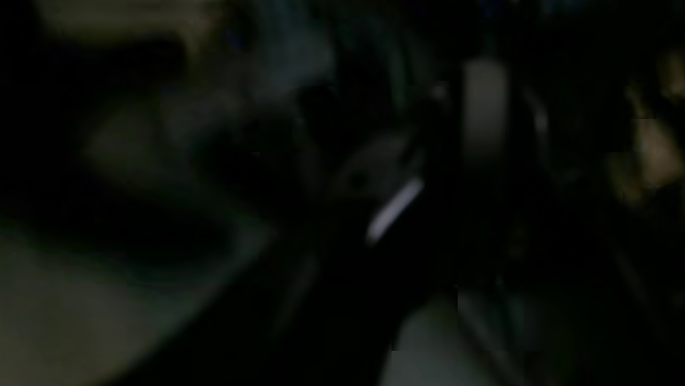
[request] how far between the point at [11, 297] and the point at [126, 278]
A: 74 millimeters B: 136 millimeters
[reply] B
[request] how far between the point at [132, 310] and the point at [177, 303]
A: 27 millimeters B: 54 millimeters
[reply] B
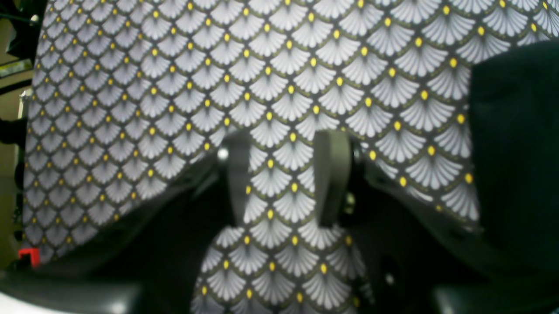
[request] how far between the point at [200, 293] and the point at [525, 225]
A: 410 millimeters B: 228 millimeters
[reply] B
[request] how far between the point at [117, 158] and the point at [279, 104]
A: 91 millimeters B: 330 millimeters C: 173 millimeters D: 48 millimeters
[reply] C
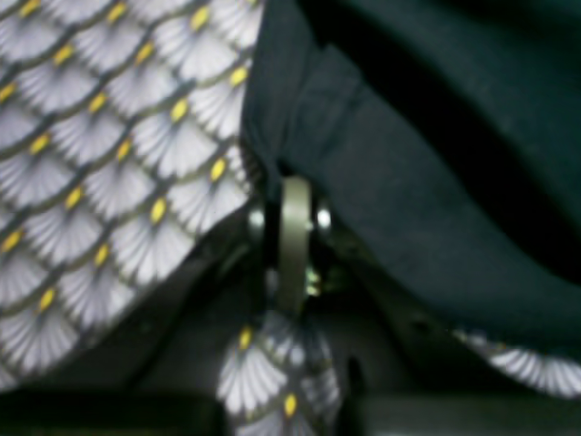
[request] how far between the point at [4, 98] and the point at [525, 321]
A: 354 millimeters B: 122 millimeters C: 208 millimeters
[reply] C
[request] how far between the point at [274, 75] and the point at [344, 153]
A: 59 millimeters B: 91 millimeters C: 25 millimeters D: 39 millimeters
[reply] D
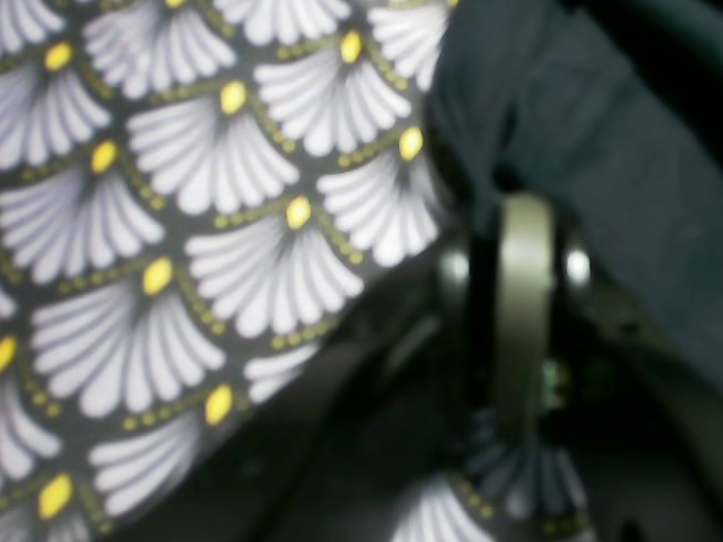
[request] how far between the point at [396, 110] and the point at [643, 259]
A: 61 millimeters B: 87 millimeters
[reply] A
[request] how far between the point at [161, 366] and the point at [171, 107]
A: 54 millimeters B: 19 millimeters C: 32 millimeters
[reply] A
